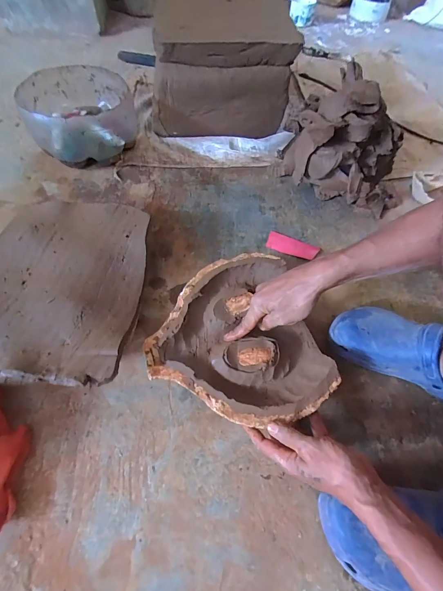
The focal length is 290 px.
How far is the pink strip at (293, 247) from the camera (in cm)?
62.3
